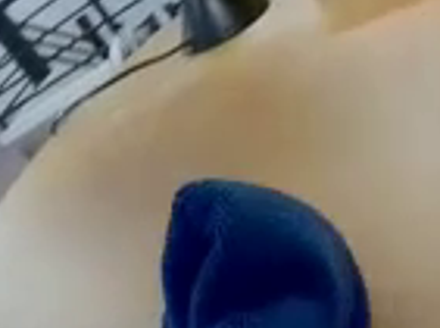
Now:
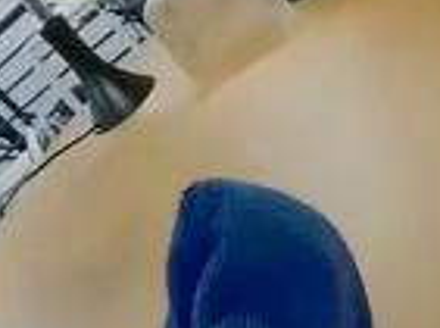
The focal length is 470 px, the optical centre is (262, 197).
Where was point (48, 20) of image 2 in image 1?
out of view
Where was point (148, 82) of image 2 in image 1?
[261, 3]
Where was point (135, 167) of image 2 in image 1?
[230, 102]
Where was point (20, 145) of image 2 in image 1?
[103, 52]
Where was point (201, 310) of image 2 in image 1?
on the gripper
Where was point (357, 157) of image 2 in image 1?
out of view
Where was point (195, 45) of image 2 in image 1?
out of view
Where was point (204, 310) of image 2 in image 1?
on the gripper
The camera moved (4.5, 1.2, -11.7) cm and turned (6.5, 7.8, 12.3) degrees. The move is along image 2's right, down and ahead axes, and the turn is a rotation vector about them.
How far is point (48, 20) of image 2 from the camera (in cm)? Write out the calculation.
Same point in image 1: out of view, so can't triangulate
Estimated depth ≈ 47.8 cm
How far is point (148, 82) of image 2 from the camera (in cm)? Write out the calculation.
Same point in image 1: (261, 3)
Lens distortion: too large to triangulate
Estimated depth ≈ 54.0 cm
